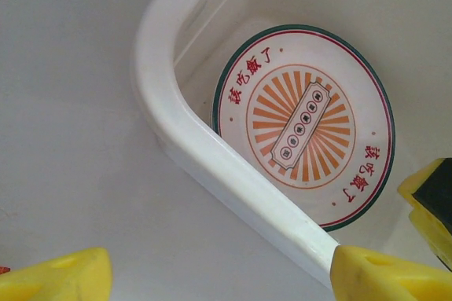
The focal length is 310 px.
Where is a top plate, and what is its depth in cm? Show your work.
Pixel: (302, 106)
Edges: (238, 49), (386, 181)
Size in the image = sqrt((386 - 238)^2 + (181 - 49)^2) = 198 px
True size: about 17.9 cm
Depth = focal length * true size / size in the image = 310 * 17.9 / 198 = 28.0 cm
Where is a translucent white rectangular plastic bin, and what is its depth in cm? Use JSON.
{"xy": [399, 10], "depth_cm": 23.8}
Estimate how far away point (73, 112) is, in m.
0.266
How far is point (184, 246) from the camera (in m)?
0.278
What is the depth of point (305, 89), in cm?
28.2
